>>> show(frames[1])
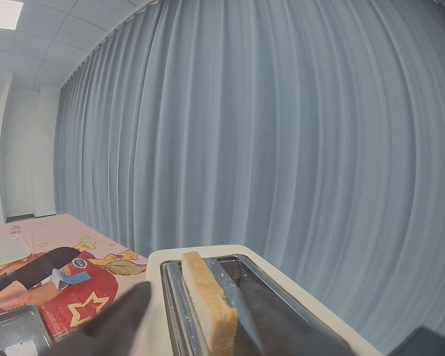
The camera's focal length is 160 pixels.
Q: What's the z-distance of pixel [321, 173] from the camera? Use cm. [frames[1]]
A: It's roughly 68.2 cm from the lens.
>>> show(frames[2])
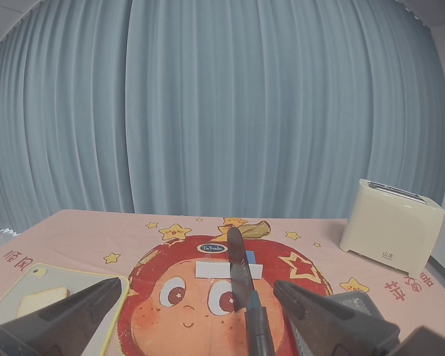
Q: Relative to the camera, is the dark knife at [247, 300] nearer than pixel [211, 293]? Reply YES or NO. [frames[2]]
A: YES
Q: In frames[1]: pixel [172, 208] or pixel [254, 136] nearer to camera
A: Pixel [254, 136], it seems.
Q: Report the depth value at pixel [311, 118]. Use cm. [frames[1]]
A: It's roughly 68.5 cm from the lens.
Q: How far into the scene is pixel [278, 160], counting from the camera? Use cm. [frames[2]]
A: 95.5 cm or so.
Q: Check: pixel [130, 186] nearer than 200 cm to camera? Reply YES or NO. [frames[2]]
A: YES
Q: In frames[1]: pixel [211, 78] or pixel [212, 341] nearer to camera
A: The nearer one is pixel [212, 341].
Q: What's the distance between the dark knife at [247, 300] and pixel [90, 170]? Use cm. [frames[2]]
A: Straight line: 126.5 cm.
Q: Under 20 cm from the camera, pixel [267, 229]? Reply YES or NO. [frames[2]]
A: NO
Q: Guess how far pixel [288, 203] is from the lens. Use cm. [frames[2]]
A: Estimated at 99.1 cm.
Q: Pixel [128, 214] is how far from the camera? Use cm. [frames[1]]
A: 110.7 cm, roughly.
